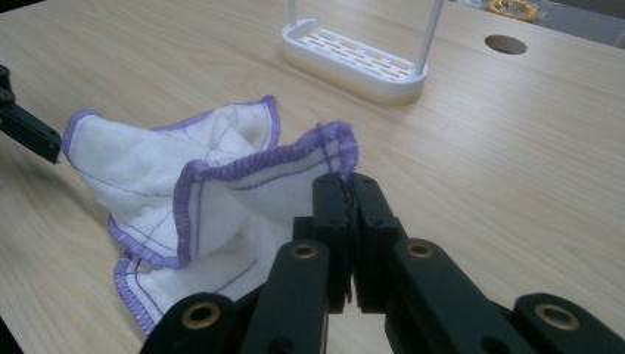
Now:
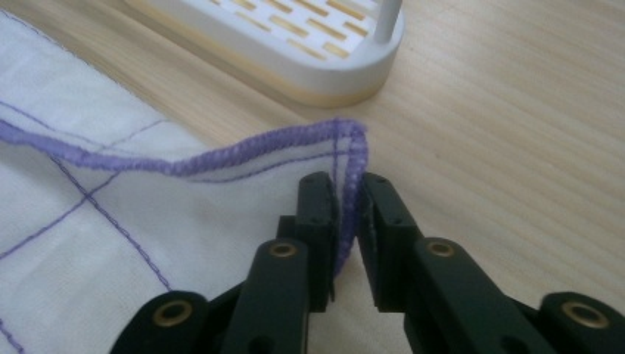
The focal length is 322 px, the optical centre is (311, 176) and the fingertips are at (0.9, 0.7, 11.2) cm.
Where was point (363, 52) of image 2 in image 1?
[409, 78]
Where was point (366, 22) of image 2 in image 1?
[408, 70]
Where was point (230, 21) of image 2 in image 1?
[340, 58]
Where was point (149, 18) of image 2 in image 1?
[297, 66]
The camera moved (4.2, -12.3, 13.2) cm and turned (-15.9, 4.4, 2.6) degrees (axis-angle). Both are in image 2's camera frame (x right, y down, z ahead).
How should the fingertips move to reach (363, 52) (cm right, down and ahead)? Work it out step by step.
In image 1: (409, 78)
Lens distortion: small
With the camera's turn undone = (409, 78) rotated by (15.9, -4.4, -2.6) degrees = (387, -33)
Shift in y = -33 - 52 = -85 px
Pixels from centre = -33 - 176 = -209 px
Depth = (focal length · move down - pixels from centre · move ahead) / shift = (322 · (-12.3) - (-209) · 13.2) / (-85) = (-3960.6 - (-2758.8)) / (-85) = -1201.8 / (-85) = 14.1 cm
Right of the camera = (x - centre x) · depth / focal length = (363 - 311) · 14.1 / 322 = 2.3 cm
Down from the camera = (y - centre y) · depth / focal length = (52 - 176) · 14.1 / 322 = -5.4 cm
Offset = (right, down, depth) - fingertips = (2.3, -5.4, 14.1) - (0.9, 0.7, 11.2) = (1.4, -6.1, 2.9) cm
Between the fingers? no
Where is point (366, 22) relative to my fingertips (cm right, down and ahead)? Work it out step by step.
In image 1: (408, 70)
Lens distortion: small
With the camera's turn undone = (408, 70) rotated by (15.9, -4.4, -2.6) degrees = (386, -43)
Shift in y = -43 - 22 = -65 px
Pixels from centre = -43 - 176 = -219 px
Depth = (focal length · move down - pixels from centre · move ahead) / shift = (322 · (-12.3) - (-219) · 13.2) / (-65) = (-3960.6 - (-2890.8)) / (-65) = -1069.8 / (-65) = 16.5 cm
Right of the camera = (x - centre x) · depth / focal length = (366 - 311) · 16.5 / 322 = 2.8 cm
Down from the camera = (y - centre y) · depth / focal length = (22 - 176) · 16.5 / 322 = -7.9 cm
Offset = (right, down, depth) - fingertips = (2.8, -7.9, 16.5) - (0.9, 0.7, 11.2) = (1.9, -8.6, 5.3) cm
Between the fingers? no
